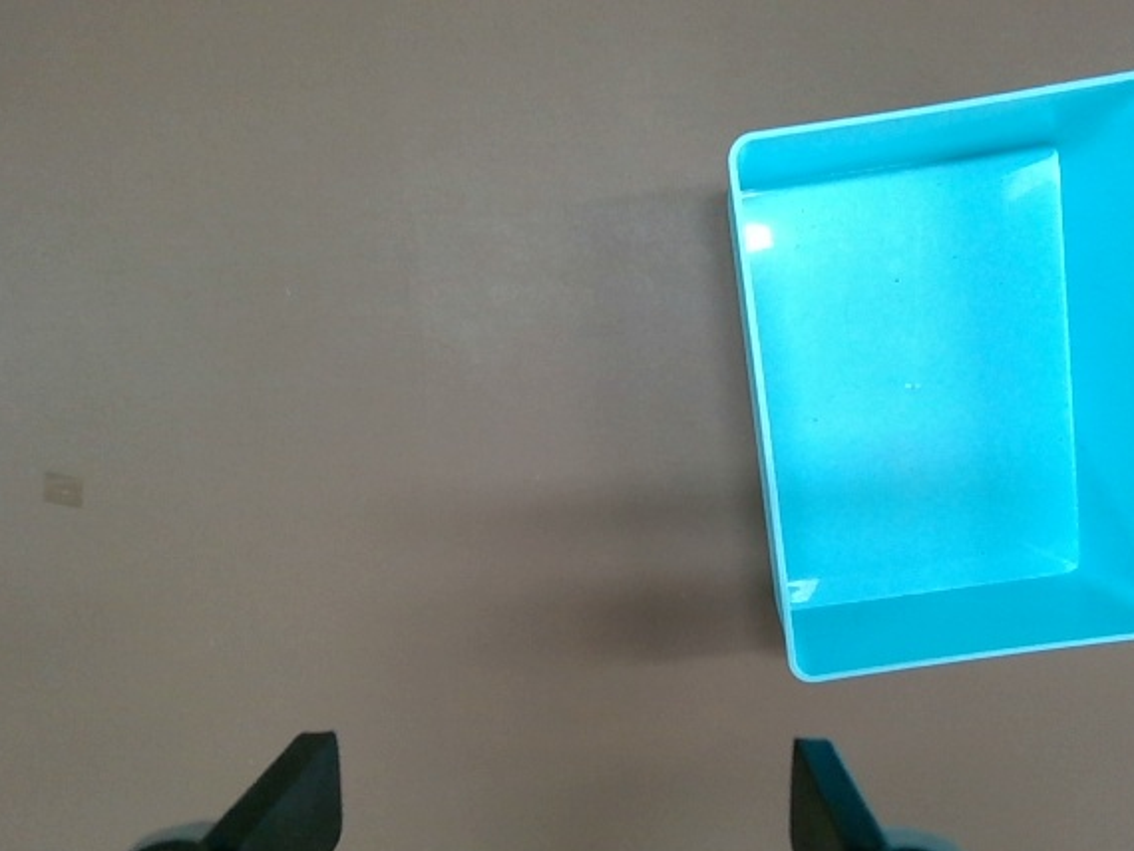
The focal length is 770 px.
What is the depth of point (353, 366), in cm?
54.3
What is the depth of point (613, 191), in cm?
51.8
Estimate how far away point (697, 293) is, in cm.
52.7
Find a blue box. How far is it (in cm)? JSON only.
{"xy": [961, 291], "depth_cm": 52.1}
